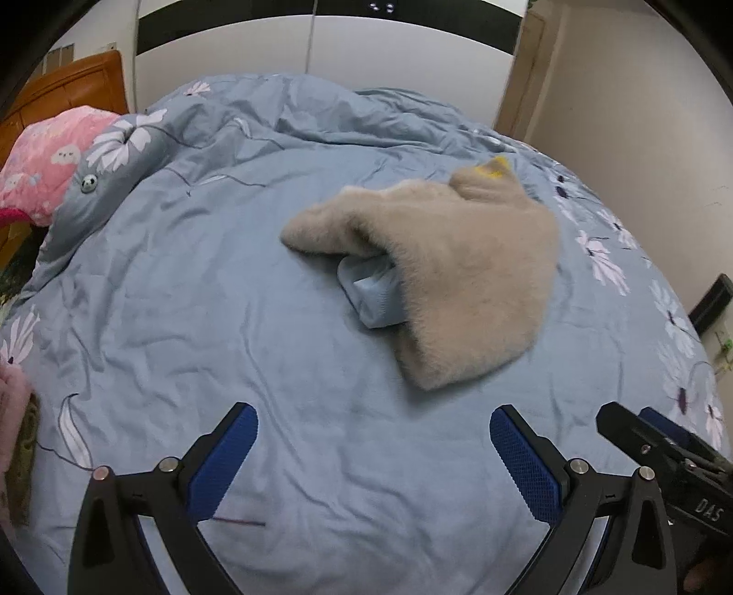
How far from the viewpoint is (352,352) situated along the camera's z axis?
0.784ft

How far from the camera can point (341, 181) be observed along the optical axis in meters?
0.416

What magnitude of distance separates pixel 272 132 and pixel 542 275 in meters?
0.543

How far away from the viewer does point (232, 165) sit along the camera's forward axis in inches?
15.32

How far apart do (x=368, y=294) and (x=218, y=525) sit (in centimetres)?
21.9

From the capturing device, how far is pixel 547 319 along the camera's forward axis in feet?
0.924

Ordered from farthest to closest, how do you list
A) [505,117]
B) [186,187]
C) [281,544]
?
[505,117], [186,187], [281,544]

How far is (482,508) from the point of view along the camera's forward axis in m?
0.168

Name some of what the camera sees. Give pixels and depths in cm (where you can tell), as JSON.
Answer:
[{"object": "pink pillow", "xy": [50, 160]}, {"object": "yellow tag", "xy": [492, 167], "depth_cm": 40.7}, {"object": "wooden headboard", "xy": [68, 89]}]

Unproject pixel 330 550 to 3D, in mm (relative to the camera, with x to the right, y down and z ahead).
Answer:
(-28, 162, 146)

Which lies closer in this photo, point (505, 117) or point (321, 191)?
point (321, 191)

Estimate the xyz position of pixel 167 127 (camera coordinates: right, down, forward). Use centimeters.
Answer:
(-36.6, -34.5, 31.7)

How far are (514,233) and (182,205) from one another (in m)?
0.428

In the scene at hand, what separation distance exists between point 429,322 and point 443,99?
1.511 metres

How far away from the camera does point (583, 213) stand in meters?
0.541

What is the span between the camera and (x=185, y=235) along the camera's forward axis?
0.300 m

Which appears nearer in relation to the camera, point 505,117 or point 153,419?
point 153,419

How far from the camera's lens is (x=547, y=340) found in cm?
26.7
